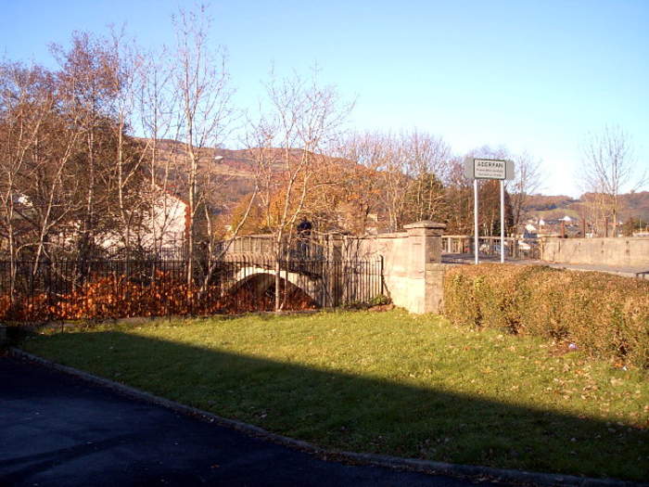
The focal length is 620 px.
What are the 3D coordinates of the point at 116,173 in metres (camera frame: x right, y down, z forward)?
(-6.43, -2.15, 19.25)

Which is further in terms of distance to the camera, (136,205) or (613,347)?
(136,205)

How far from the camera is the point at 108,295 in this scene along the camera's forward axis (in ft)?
52.7

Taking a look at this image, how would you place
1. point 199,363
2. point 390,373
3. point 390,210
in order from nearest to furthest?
point 390,373 < point 199,363 < point 390,210

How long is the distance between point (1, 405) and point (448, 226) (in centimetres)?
3647

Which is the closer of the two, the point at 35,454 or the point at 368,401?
the point at 35,454

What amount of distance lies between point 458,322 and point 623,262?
13958 millimetres

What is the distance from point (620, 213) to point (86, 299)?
36.8 m

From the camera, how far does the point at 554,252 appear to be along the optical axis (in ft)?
92.1

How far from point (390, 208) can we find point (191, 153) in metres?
20.0

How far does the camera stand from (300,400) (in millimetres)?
8062

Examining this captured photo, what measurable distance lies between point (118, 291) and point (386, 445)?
11.6 meters

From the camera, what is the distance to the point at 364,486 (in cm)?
545

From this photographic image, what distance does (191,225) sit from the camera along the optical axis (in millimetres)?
17984

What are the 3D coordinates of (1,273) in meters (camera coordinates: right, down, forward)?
(-8.14, 0.75, 15.70)

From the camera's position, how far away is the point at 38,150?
17.6 metres

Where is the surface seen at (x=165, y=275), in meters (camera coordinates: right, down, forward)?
(-4.38, 0.87, 17.17)

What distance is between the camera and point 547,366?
838 cm

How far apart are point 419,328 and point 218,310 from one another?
6.64 meters

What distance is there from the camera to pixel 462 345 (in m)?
10.4

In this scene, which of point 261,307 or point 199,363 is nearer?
point 199,363

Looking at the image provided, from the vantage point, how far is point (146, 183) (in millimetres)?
19016

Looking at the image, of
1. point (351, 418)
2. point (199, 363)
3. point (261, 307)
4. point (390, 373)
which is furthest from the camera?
point (261, 307)
